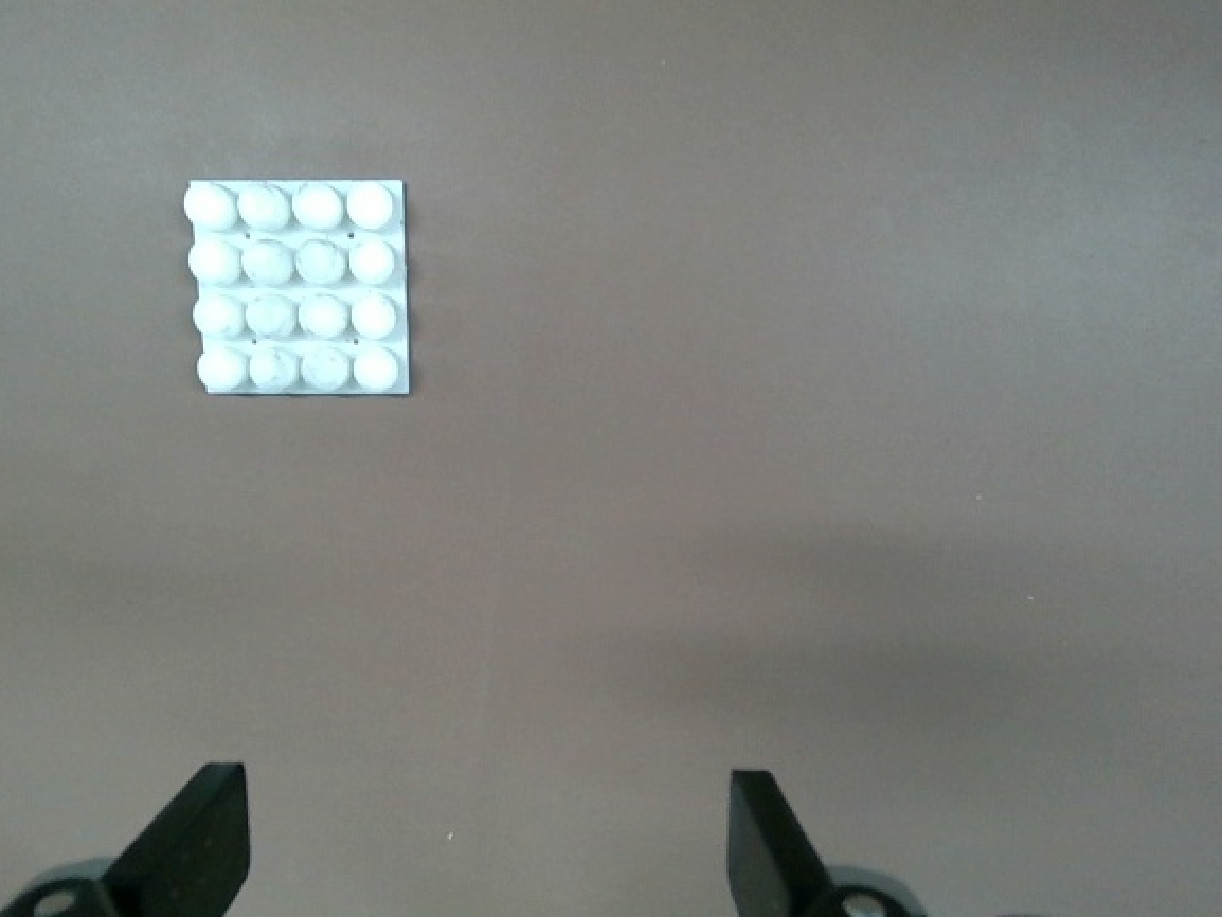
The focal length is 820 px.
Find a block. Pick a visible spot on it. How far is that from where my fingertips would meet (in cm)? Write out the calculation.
Where the fingertips would meet: pixel (495, 786), depth ≈ 16.4 cm
Block: pixel (297, 263), depth ≈ 49.0 cm
Ahead = object depth − fingertip depth = 49.0 − 16.4 = 32.6 cm
Right of the fingertips ≈ -14.0 cm
Down from the fingertips ≈ -19.4 cm
Straight-line distance = √(ahead² + right² + down²) = √(32.6² + (-14.0)² + (-19.4)²) = 40.4 cm
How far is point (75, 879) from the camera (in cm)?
12.2
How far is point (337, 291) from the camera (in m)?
0.501
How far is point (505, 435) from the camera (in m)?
0.519
